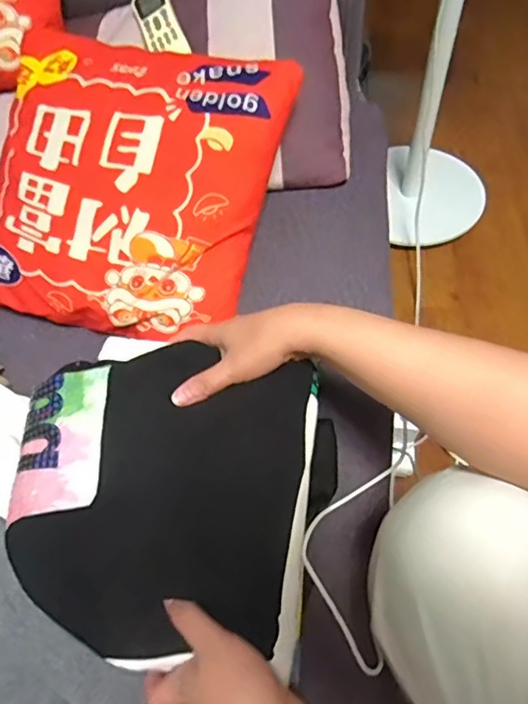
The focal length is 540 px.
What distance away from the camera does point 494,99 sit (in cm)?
146.5

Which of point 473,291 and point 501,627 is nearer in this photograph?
point 501,627

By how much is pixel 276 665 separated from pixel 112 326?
1.295 feet

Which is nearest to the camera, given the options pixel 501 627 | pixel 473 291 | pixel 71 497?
pixel 501 627

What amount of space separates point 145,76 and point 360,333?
0.410 m

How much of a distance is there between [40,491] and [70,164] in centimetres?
36.7

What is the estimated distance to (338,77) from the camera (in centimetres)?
70.1

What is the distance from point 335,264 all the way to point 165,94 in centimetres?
27.6

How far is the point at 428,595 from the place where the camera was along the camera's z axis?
0.385 metres

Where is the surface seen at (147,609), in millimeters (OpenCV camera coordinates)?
(-84, 185, 391)

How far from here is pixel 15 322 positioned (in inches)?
26.59

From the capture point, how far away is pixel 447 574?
0.381 meters

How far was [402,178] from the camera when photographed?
4.211 ft

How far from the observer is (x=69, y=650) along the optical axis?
1.257 ft

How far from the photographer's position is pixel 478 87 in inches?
58.33

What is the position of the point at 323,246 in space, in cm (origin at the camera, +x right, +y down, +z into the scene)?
(7.4, -13.2, 68.0)

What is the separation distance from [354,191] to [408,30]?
118.0 cm

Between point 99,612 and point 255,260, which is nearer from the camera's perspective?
point 99,612

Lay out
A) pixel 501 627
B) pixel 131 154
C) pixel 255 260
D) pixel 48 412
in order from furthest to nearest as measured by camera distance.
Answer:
pixel 255 260 → pixel 131 154 → pixel 48 412 → pixel 501 627

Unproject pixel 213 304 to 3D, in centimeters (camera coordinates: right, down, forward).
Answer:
(-5.7, -5.4, 61.1)

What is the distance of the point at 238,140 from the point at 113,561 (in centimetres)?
42.6

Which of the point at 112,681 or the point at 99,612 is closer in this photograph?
the point at 99,612

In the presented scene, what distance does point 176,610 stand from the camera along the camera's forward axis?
1.287ft
